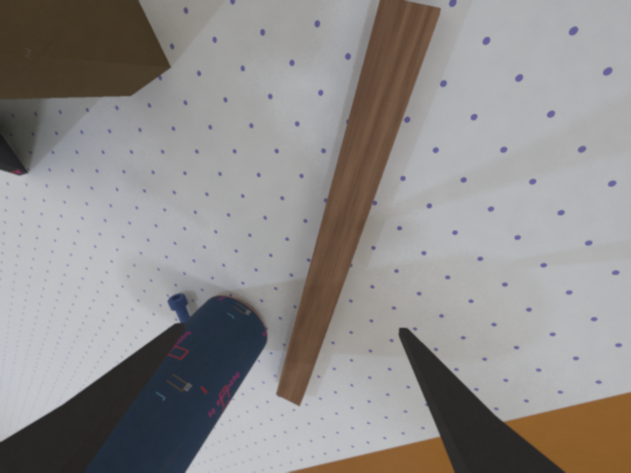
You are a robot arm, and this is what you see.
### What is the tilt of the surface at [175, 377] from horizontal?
90°

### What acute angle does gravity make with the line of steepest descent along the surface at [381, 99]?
90°

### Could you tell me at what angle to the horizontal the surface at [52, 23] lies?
90°

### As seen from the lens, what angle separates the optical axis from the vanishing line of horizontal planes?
57°

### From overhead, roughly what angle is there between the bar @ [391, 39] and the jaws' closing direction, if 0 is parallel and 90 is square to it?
78°

